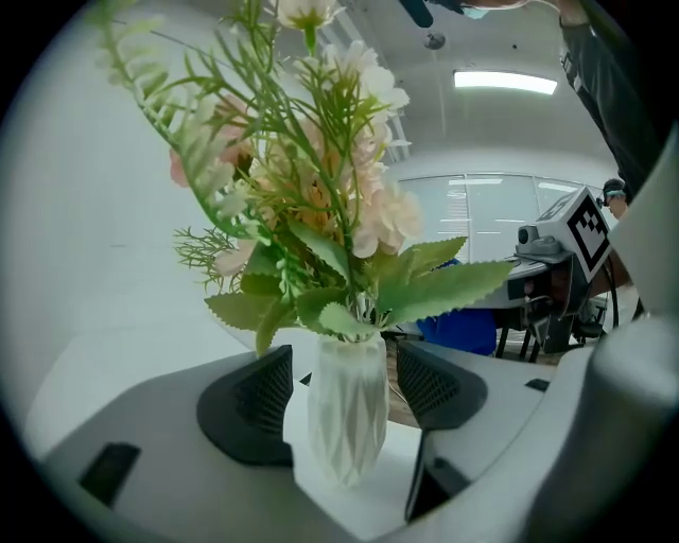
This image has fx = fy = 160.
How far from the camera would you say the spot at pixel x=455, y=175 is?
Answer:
Roughly 177.2 cm.
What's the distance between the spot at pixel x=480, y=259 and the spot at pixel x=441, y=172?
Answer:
Straight line: 130.4 cm.
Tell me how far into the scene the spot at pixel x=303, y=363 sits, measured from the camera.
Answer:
About 111.2 cm from the camera.
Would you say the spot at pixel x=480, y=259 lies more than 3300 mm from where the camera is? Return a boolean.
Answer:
false
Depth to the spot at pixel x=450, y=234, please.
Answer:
About 190.5 cm.
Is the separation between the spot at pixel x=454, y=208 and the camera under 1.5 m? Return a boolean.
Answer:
false
